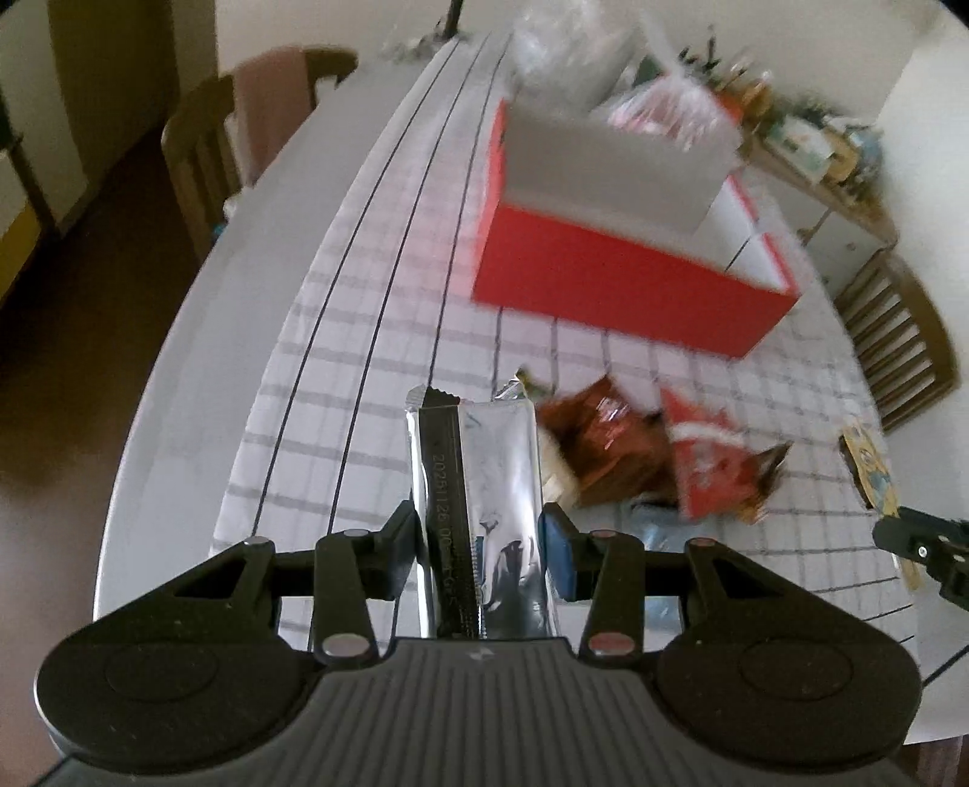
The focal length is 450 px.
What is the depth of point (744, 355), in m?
0.400
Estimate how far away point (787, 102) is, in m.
0.777
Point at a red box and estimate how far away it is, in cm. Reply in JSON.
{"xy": [563, 252], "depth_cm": 31.1}
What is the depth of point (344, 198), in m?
0.420
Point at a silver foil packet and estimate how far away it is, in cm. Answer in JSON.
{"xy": [482, 583], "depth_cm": 12.3}
